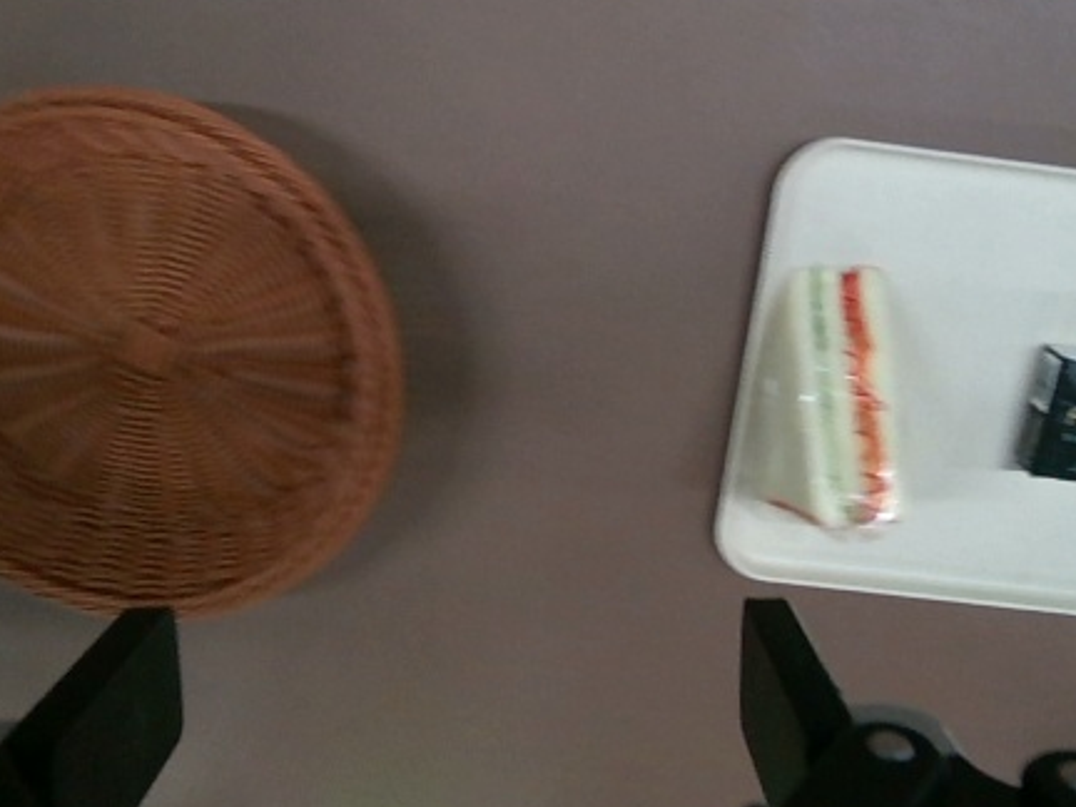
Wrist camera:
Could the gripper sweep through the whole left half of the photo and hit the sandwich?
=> No
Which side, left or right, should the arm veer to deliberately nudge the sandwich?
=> Right
